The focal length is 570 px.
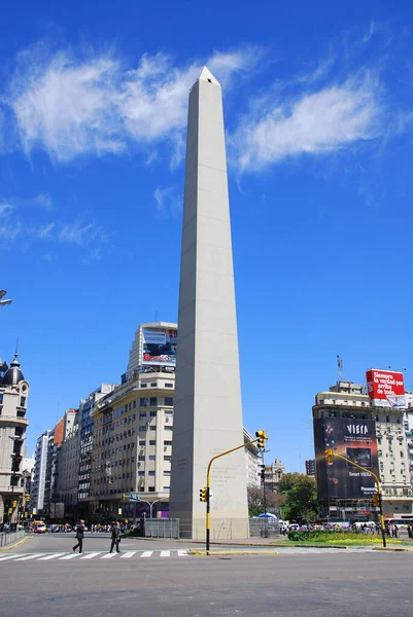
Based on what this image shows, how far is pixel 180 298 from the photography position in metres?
46.0

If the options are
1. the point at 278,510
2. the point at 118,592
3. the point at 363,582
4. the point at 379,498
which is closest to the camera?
the point at 118,592

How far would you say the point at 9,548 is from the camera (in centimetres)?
3262

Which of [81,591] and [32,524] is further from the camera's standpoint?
[32,524]

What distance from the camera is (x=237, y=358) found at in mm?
43312

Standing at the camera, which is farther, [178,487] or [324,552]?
[178,487]

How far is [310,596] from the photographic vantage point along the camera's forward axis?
489 inches

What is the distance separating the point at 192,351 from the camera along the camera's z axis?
1649 inches

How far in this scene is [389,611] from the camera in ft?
35.0

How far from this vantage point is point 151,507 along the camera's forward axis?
252ft

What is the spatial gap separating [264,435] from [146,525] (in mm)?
17850

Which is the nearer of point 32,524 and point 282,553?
point 282,553

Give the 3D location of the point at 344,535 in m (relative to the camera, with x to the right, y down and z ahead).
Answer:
(9.37, 15.42, 38.75)

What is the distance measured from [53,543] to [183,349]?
16.9m

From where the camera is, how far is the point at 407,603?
11711mm

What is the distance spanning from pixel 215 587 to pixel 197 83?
43.6m

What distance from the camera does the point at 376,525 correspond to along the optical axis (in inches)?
2522

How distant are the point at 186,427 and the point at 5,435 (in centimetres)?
4561

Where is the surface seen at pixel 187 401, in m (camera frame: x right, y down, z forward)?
(-1.34, 6.75, 41.31)

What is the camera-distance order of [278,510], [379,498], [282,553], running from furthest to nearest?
1. [278,510]
2. [379,498]
3. [282,553]

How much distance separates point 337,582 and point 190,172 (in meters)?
37.6

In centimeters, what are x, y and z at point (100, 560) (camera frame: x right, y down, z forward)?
(-417, 994, 2244)

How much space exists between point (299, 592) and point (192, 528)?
26.8 m
